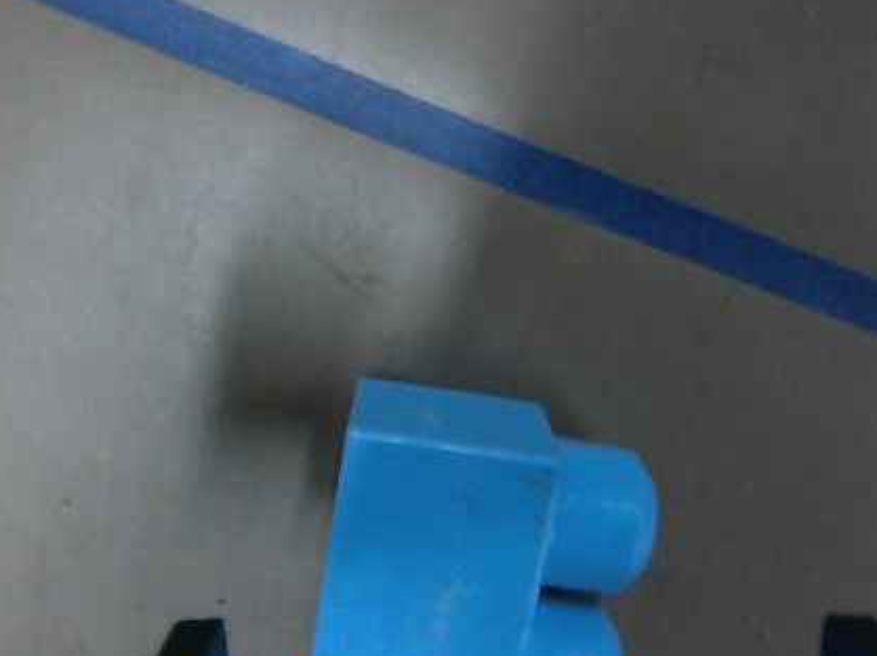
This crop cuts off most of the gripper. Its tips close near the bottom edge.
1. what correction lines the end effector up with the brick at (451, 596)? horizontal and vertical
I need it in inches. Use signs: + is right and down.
-0.5, -0.1
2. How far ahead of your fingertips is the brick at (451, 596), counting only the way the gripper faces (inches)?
0.4
